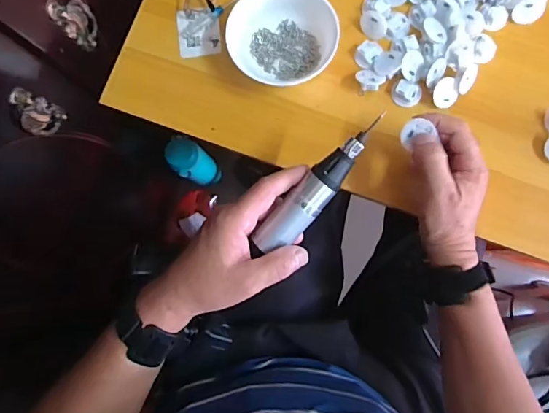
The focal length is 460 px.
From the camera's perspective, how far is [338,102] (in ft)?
1.658

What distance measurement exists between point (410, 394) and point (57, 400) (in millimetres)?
360

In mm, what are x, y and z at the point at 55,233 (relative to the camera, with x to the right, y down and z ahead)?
(-293, 35, 634)

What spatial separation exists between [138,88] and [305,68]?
0.190 metres

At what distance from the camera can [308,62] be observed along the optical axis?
1.652 ft

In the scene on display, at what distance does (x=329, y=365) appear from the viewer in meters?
0.502

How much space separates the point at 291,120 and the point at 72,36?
258 millimetres

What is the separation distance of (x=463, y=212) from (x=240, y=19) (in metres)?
0.303

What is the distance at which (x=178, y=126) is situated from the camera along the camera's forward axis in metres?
0.519

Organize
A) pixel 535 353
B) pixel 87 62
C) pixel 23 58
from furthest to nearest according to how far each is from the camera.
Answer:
1. pixel 535 353
2. pixel 87 62
3. pixel 23 58

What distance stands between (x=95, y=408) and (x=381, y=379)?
0.298 m

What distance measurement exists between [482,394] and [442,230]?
14.5cm

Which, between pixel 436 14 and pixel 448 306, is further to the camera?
pixel 436 14

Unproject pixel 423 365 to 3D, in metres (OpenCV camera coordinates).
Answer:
(0.174, 0.186, 0.530)

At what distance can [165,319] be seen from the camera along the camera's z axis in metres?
0.380

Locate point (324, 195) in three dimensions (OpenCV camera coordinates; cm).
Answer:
(4.3, -0.9, 39.3)

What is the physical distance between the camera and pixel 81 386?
15.26 inches

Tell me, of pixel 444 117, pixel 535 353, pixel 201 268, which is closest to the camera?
pixel 201 268

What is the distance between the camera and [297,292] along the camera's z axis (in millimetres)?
566

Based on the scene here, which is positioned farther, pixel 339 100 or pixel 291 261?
pixel 339 100

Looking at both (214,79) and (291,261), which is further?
(214,79)

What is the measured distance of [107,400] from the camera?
0.389m

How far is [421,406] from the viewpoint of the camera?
51.2 cm
